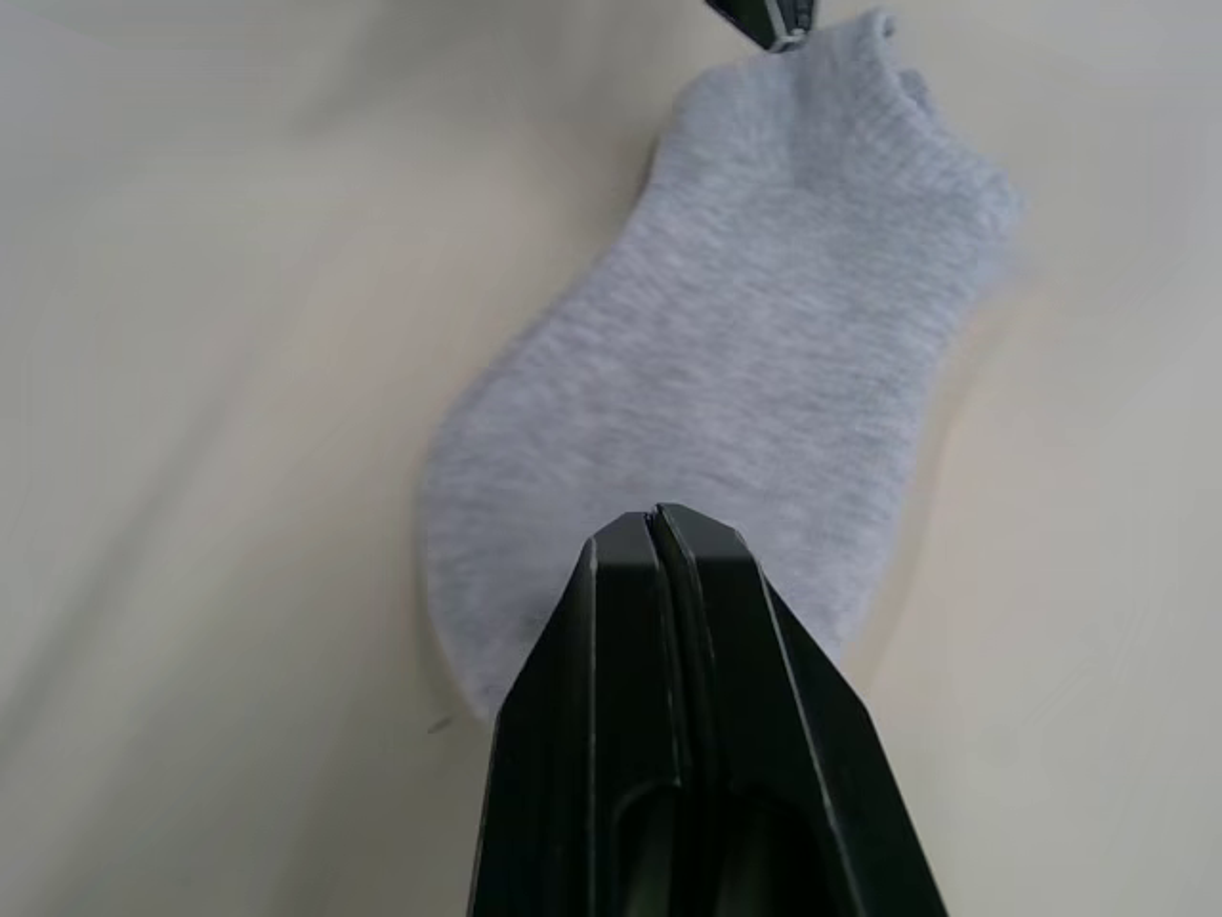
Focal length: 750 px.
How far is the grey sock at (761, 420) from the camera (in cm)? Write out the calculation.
Real span ≈ 7.5 cm
Endpoints: (577, 286), (897, 519)
Span in pixels = √((897 - 577)² + (519 - 286)²) = 396 px
Distance from the camera = focal length × real span / span in pixels = 750 × 7.5 / 396 = 14.2 cm
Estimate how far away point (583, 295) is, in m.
0.15
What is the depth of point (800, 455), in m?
0.13
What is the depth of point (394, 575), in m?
0.13
